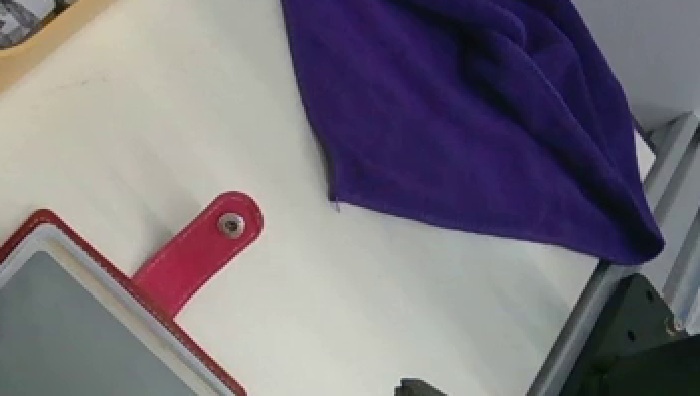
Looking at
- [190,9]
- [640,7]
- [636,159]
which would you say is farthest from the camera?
[640,7]

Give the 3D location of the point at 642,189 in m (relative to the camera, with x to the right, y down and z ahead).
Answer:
(0.169, -0.003, 0.559)

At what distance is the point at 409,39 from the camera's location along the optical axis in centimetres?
48.3

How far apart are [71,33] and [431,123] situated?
20.6cm

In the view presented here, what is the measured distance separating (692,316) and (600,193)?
10.3cm

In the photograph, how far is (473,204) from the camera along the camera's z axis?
462 millimetres

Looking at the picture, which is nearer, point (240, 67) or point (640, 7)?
point (240, 67)

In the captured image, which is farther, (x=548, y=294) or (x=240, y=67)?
(x=548, y=294)

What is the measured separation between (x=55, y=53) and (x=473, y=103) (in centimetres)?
24.3

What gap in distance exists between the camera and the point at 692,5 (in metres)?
0.664

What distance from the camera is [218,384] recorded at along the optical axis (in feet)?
0.968

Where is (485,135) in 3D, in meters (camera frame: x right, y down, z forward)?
(0.069, -0.032, 0.493)

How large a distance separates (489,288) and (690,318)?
0.577 feet

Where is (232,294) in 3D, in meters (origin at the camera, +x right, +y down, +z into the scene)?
(-0.047, 0.038, 0.339)

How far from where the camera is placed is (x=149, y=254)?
32.1 centimetres

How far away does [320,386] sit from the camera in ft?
1.142

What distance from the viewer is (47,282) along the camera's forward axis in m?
0.261

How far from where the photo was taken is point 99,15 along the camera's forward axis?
1.165ft

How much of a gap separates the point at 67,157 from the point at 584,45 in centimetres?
35.1

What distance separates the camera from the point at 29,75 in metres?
0.320

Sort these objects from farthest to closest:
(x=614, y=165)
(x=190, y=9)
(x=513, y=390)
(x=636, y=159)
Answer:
(x=636, y=159), (x=614, y=165), (x=513, y=390), (x=190, y=9)

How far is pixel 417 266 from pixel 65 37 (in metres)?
0.193

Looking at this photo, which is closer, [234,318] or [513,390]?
[234,318]
